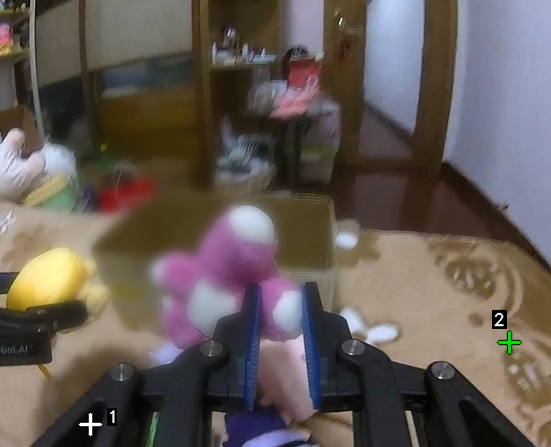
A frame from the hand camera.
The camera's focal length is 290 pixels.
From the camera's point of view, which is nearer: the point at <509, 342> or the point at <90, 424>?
Should be the point at <90, 424>.
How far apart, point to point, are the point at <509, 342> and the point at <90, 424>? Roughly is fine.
That's roughly 402mm.
